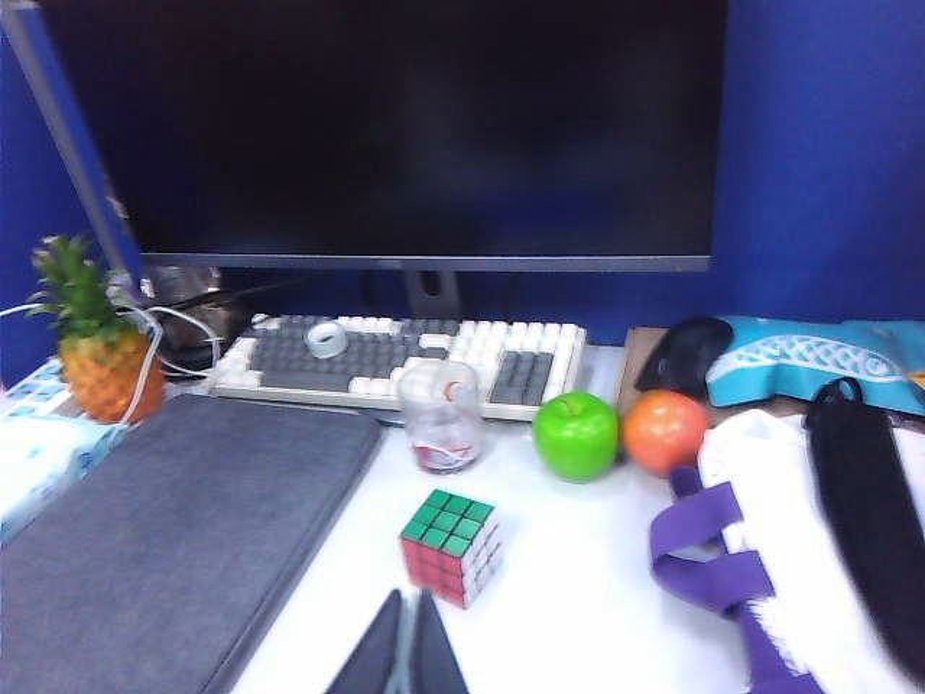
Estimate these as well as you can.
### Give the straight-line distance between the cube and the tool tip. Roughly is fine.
My estimate: 41 centimetres.

